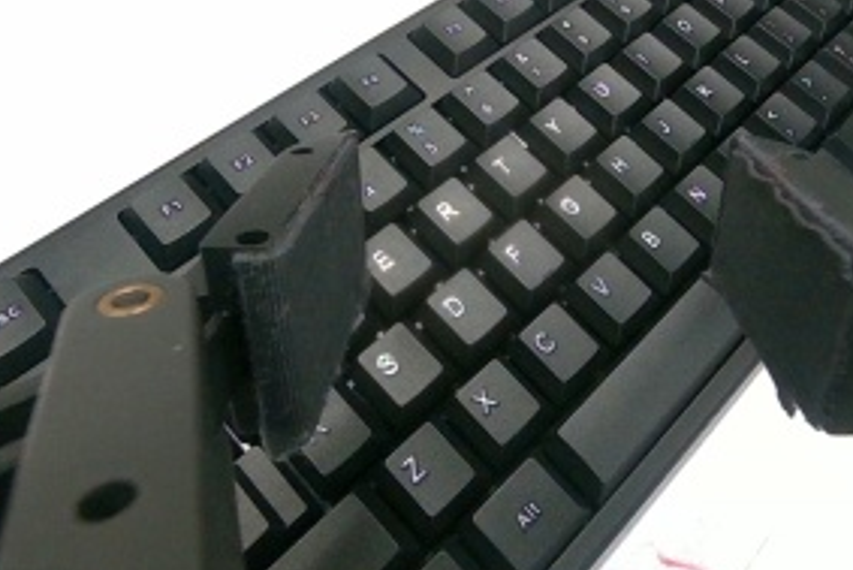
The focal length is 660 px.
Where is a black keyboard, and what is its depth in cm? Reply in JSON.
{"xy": [806, 13], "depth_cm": 20.1}
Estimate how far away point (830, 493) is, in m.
0.154
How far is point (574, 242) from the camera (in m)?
0.154
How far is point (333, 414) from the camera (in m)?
0.128
